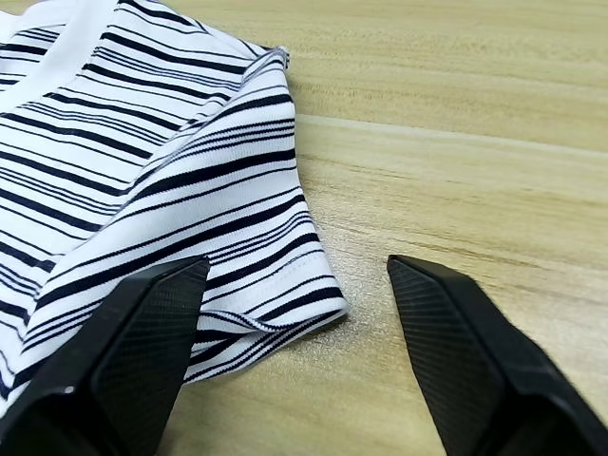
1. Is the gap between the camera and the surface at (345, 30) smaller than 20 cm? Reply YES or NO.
YES.
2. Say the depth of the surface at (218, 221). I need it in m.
Approx. 0.106 m.
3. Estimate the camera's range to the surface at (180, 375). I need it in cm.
Approx. 8.2 cm.
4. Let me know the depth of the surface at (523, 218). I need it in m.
Approx. 0.100 m.
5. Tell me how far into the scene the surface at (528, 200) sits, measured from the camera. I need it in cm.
Approx. 10.1 cm.
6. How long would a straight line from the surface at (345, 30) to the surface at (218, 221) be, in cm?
Approx. 10.9 cm.
